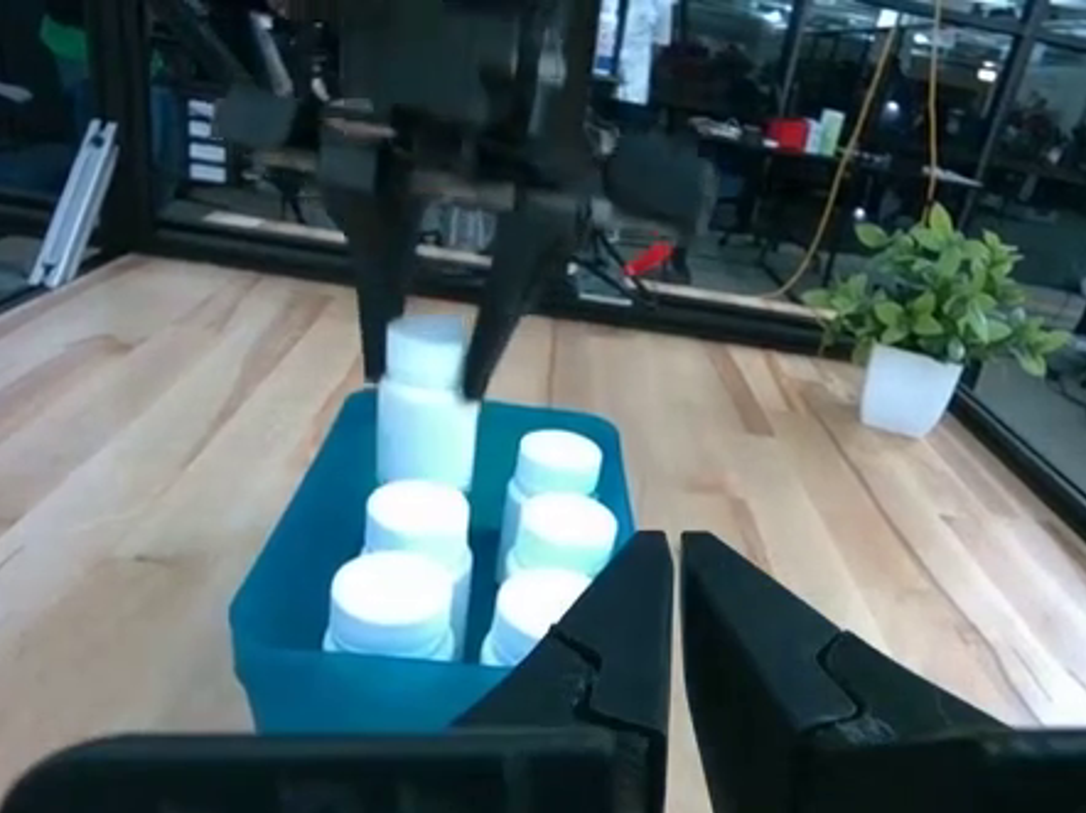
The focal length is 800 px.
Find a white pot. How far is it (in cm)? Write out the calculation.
Location: (910, 381)
Edge pixels: (865, 383), (946, 403)
Size in the image = √((946 - 865)² + (403 - 383)²) = 83 px
Physical size ≈ 6.0 cm
Distance = focal length · physical size / size in the image = 800 · 6.0 / 83 = 57.8 cm
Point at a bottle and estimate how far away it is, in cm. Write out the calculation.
Location: (391, 585)
Edge pixels: (333, 598), (448, 608)
Size in the image = √((448 - 333)² + (608 - 598)²) = 115 px
Physical size ≈ 3.1 cm
Distance = focal length · physical size / size in the image = 800 · 3.1 / 115 = 21.6 cm
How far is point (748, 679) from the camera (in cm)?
7.0
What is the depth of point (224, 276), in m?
0.663
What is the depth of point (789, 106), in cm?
370.5
